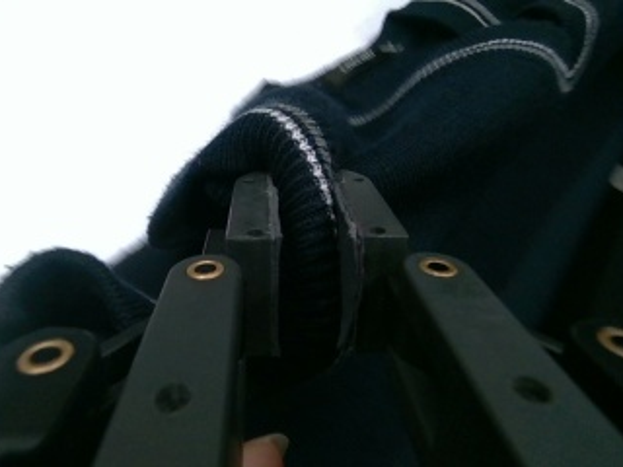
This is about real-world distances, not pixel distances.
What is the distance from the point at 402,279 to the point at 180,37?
0.881 ft

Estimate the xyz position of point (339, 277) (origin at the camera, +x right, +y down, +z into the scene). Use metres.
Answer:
(0.006, 0.010, 0.096)

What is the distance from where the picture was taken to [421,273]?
0.080 metres

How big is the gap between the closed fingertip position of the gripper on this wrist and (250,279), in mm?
27

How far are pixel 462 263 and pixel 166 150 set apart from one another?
17.8 cm

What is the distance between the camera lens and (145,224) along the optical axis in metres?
0.189

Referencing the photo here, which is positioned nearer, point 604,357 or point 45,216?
point 604,357

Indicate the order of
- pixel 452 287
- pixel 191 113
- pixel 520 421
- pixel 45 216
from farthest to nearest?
pixel 191 113
pixel 45 216
pixel 452 287
pixel 520 421

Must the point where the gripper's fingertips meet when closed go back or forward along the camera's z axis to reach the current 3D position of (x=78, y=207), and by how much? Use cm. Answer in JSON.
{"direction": "forward", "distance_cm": 8.1}

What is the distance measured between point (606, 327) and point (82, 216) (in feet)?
0.629

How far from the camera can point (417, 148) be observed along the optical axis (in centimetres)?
16.4

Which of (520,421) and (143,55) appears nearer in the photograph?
(520,421)

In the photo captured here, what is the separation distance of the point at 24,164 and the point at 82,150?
28 millimetres

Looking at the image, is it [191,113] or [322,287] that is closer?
[322,287]

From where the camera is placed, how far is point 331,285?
9.5 cm

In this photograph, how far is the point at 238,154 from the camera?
0.401 feet

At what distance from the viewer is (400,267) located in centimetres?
8.4

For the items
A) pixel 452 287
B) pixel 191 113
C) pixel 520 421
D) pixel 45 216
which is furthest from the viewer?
pixel 191 113

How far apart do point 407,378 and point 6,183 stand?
204 mm

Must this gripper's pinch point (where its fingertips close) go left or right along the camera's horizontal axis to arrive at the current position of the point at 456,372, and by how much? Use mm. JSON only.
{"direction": "right", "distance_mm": 24}

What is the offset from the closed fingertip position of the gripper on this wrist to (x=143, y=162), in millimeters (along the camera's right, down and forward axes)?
(-82, -32, 103)

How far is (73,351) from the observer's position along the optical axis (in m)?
0.060

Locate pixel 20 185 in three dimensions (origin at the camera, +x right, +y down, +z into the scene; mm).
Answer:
(-139, -23, 190)

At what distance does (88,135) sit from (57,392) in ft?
0.654

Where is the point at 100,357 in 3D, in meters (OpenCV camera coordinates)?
(-0.032, 0.019, 0.062)

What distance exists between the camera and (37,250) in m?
0.172

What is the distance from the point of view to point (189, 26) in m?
0.293
